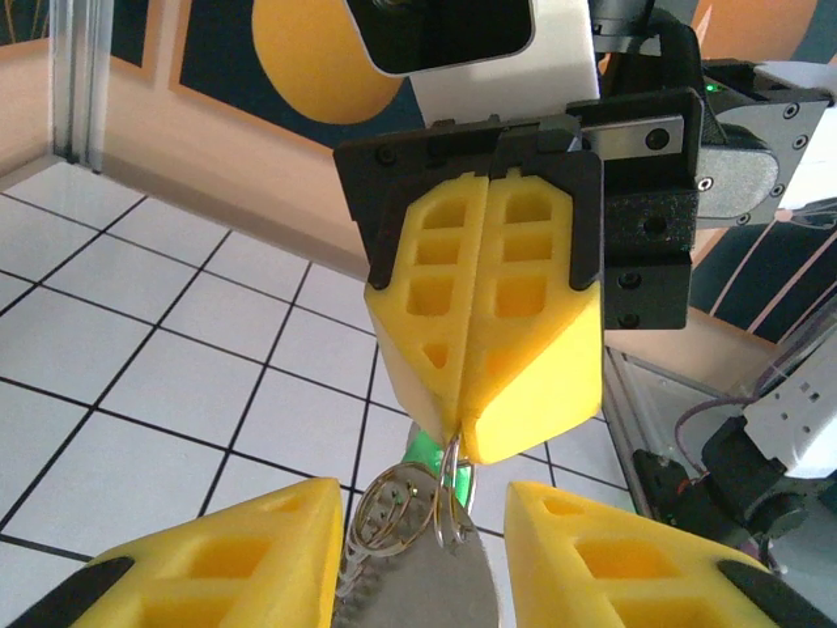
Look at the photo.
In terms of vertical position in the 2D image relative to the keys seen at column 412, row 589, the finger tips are further up.
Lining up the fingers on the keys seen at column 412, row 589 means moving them 0 cm left and 2 cm down.
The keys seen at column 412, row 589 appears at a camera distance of 10 cm.
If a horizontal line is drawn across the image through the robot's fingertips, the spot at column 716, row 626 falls below it.
